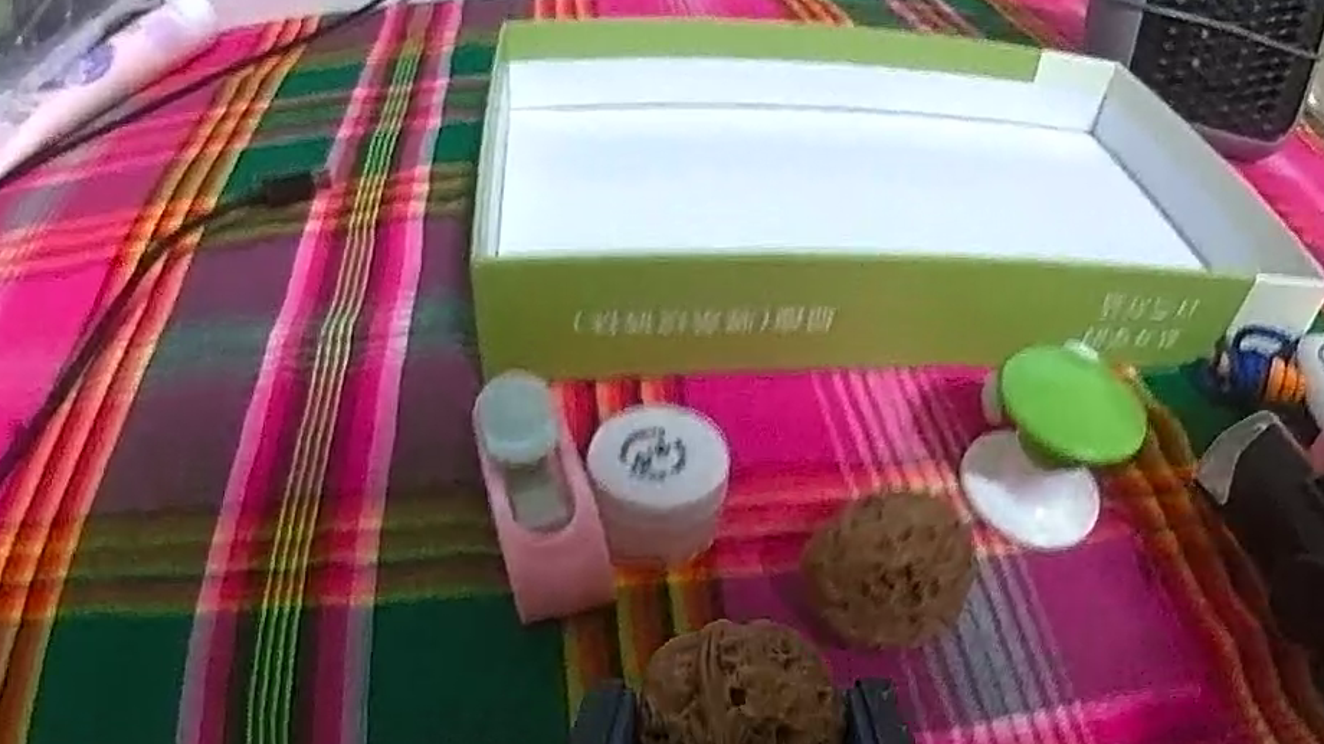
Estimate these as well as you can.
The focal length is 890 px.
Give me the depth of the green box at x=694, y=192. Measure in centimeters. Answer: The depth is 26.0 cm.
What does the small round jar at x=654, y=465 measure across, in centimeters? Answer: 2.4 cm wide.
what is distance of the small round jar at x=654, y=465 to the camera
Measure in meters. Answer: Somewhere near 0.163 m.
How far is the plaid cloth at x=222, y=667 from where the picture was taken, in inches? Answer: That's 5.7 in.
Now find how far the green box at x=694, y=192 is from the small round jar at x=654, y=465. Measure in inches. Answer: ~5.1 in
